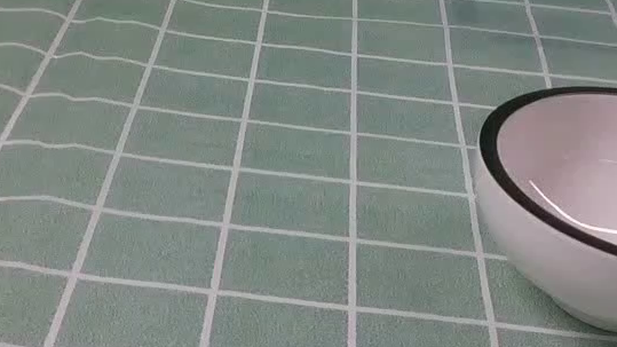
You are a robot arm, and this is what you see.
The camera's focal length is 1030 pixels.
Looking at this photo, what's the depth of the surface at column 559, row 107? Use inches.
around 14.9 in
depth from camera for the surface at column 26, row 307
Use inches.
around 12.8 in
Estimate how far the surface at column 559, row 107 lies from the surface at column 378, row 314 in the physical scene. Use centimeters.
around 10.4 cm
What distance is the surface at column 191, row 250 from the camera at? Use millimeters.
around 360 mm
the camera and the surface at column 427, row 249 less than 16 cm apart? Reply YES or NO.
NO
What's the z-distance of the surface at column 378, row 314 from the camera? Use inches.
around 13.5 in
